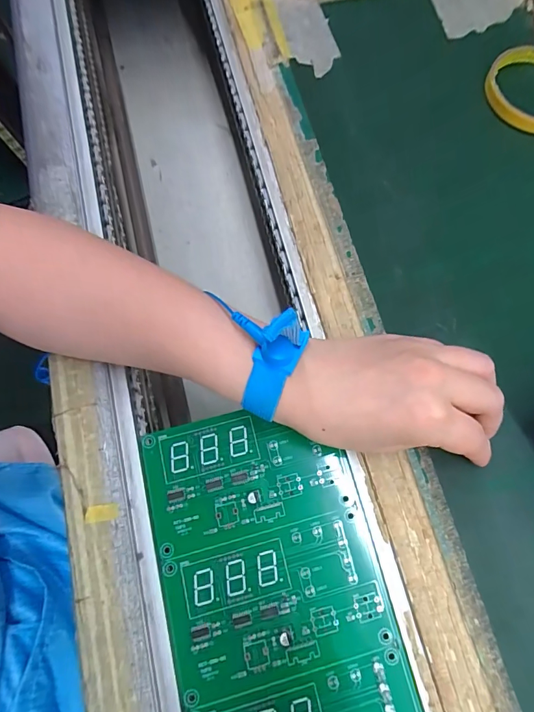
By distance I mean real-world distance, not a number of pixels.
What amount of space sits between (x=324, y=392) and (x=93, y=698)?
203 millimetres

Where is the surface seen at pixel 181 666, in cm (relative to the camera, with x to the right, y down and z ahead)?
(-4.7, 17.6, 23.3)

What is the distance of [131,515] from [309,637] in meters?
0.126

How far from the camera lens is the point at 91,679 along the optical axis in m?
0.224

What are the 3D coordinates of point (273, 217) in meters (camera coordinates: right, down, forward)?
(0.007, -0.106, 0.317)

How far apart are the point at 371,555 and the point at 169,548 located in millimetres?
123

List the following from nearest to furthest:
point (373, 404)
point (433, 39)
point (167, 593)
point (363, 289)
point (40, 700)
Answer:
point (373, 404) → point (167, 593) → point (363, 289) → point (40, 700) → point (433, 39)

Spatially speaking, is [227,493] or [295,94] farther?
[295,94]

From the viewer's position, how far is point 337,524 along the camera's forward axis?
9.72 inches

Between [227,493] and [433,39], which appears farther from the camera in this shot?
[433,39]

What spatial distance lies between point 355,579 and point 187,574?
0.100 metres

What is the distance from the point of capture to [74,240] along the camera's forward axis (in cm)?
24.9

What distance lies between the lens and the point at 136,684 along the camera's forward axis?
22.2cm

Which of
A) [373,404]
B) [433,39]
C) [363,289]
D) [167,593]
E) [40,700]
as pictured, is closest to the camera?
[373,404]

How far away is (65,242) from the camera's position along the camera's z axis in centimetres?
24.9

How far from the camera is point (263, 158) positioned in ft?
1.090

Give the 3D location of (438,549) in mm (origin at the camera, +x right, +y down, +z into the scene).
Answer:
(101, 113, 230)

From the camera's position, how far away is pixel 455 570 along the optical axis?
225 mm

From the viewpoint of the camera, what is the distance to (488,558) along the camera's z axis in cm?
23.0

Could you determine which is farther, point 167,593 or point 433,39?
point 433,39

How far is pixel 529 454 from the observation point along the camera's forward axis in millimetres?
248

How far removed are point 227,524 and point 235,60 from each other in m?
0.375

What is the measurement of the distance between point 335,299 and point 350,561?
0.167 meters
